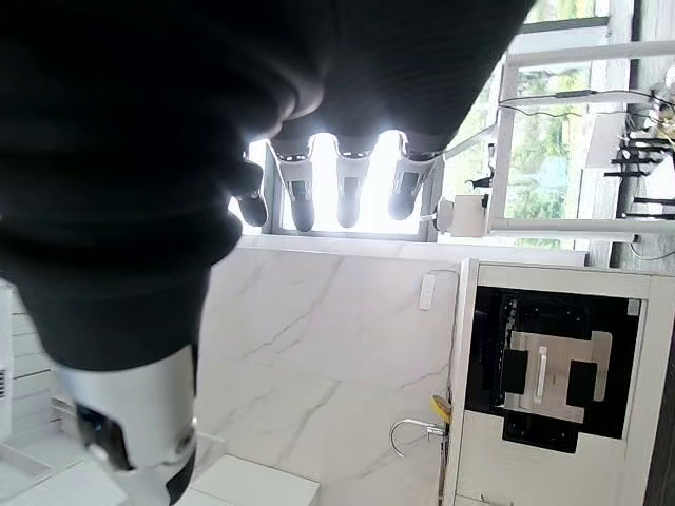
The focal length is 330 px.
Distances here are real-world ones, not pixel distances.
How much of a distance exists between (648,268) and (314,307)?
53.40 inches

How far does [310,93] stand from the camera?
6.7 centimetres

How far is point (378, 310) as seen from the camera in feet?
5.561

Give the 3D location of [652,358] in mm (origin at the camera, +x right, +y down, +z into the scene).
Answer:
(1151, 305, 1146)

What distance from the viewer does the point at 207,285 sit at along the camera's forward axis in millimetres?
73

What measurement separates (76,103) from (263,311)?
1846mm

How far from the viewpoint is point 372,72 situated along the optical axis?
6.8 cm

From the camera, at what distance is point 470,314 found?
1.270m

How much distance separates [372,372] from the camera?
1.715 metres

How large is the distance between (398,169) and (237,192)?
0.301ft

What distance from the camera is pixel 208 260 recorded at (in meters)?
0.065

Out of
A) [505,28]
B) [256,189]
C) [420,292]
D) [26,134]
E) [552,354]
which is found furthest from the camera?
[420,292]

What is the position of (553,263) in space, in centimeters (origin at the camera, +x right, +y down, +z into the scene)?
(89.5, -3.0, 128.6)

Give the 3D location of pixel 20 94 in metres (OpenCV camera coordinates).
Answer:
(-0.033, -0.020, 0.037)

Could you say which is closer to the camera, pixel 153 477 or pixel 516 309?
pixel 153 477

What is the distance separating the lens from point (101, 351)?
0.058 m

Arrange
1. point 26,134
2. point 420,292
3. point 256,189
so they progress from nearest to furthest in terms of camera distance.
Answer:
1. point 26,134
2. point 256,189
3. point 420,292

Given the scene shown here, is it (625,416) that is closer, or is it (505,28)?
(505,28)

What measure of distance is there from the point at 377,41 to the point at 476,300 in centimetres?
133.7

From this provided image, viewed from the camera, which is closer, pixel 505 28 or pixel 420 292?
pixel 505 28

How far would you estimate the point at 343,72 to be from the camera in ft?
0.214

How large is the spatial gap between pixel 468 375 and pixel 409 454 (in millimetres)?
677
